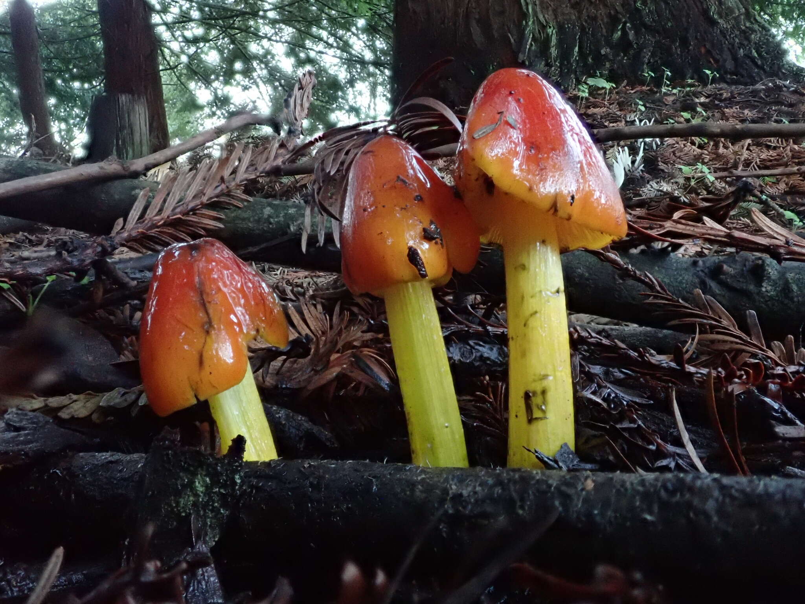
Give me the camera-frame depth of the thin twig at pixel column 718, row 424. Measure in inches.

5.4 inches

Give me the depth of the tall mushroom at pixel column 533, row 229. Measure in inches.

6.4 inches

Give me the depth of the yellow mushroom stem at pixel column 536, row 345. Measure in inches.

6.3 inches

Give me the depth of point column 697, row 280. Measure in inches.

8.0 inches

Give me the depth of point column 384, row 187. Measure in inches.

6.2 inches

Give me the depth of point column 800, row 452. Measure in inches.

5.6 inches

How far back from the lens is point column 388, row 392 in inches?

7.1 inches

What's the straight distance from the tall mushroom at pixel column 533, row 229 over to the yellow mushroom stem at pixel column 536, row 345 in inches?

1.0 inches

